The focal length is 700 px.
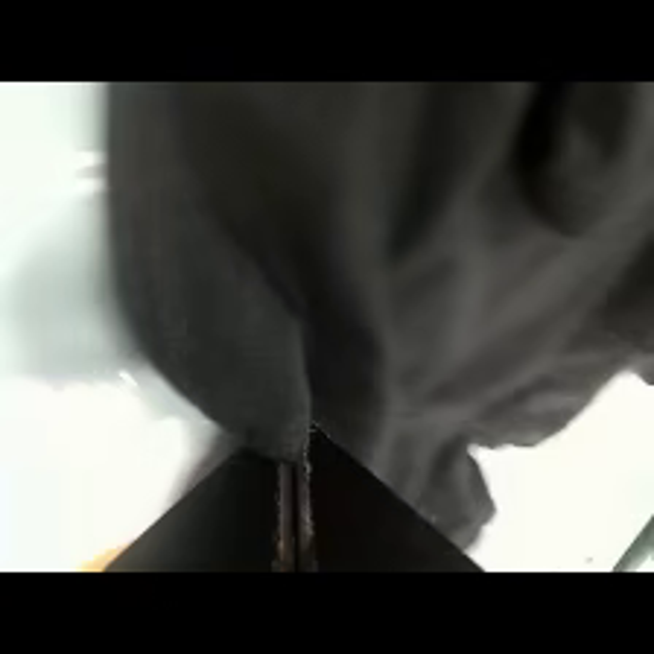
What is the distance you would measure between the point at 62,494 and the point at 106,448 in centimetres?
1.5

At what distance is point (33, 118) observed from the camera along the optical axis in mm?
113

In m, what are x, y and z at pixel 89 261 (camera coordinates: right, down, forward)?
(-0.041, -0.015, 0.134)

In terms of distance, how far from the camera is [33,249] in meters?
0.126

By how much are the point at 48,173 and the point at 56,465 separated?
0.070 metres

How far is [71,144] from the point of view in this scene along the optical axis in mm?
119

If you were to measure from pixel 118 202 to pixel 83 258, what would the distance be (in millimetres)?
13

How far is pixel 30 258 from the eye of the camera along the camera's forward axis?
0.415ft

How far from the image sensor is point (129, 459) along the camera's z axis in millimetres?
172

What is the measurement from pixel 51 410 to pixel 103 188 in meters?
0.050

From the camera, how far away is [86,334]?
5.64 inches

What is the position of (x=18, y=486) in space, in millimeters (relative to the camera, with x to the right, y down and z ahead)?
(-63, 33, 154)

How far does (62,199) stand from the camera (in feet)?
0.407

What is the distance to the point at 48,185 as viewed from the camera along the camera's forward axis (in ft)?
0.397

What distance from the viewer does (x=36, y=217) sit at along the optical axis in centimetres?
12.3

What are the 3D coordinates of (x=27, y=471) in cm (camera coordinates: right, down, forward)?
(-6.1, 2.9, 15.3)

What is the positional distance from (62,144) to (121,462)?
8.2 cm
